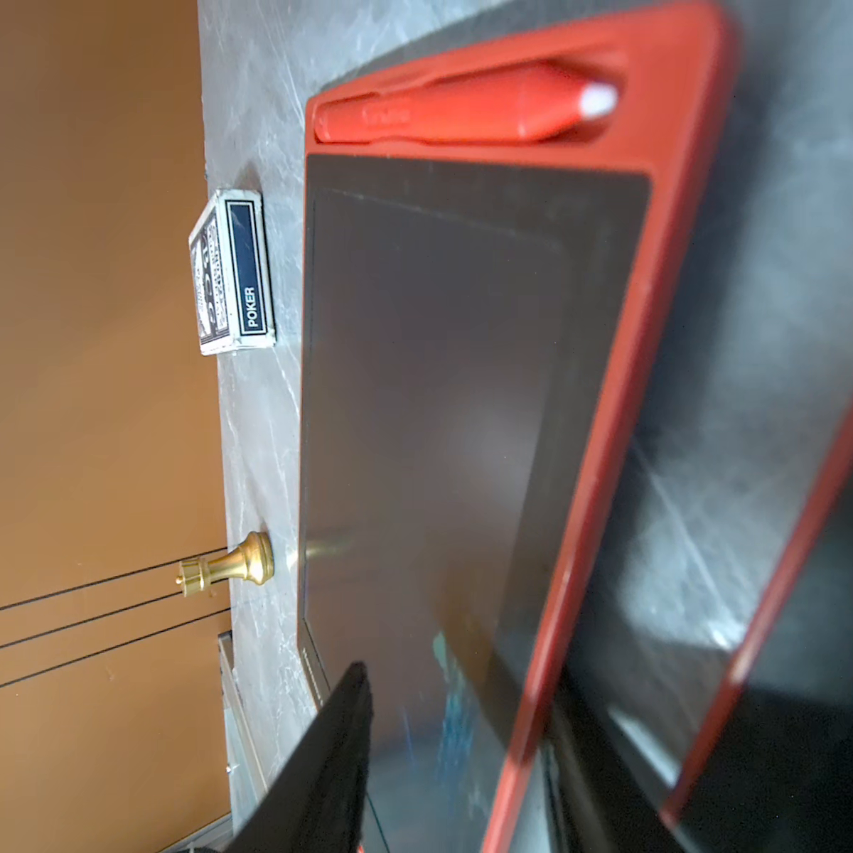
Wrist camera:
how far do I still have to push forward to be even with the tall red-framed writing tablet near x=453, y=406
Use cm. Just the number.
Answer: 2.9
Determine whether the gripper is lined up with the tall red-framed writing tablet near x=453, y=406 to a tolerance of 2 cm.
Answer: Nope
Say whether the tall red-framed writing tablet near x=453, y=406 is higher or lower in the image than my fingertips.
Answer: Higher
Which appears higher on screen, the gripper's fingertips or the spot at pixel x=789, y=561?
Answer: The spot at pixel x=789, y=561
